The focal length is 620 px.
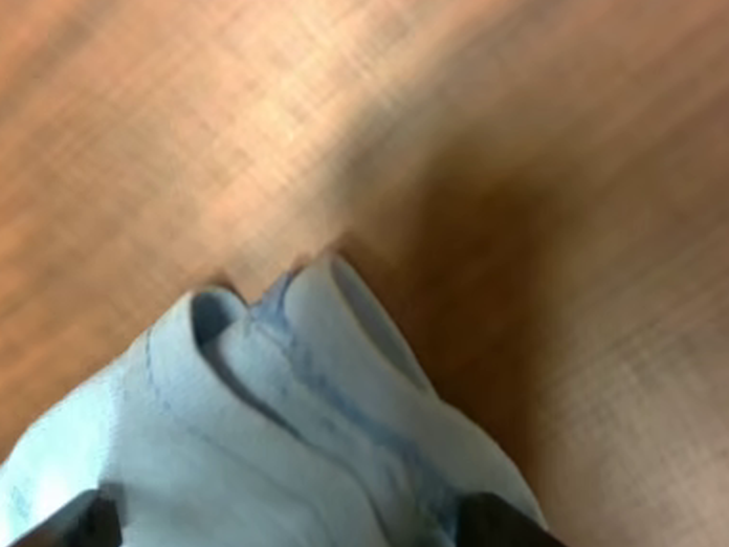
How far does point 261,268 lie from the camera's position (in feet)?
0.31

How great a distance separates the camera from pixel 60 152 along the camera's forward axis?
0.311 feet

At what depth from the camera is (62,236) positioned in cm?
9.7

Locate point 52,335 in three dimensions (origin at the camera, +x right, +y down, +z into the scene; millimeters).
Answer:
(-53, 11, 100)

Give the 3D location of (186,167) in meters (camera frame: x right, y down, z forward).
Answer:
(-0.028, -0.016, 0.094)

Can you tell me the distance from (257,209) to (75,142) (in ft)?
0.10

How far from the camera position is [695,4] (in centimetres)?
8.5

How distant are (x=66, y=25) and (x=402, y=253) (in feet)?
0.20

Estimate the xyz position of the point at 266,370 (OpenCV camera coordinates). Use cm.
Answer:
(-1.5, 1.5, 9.3)

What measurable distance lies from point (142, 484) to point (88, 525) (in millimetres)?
19

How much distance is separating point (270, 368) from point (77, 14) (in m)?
0.06

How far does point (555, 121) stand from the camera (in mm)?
89

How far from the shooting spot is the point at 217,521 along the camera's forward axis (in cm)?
9.5

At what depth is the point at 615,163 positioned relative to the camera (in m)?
0.09

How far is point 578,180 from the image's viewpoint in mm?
90

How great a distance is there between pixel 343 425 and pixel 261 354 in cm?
1.6

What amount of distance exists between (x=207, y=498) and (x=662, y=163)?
0.08m

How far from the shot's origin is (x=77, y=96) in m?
0.09
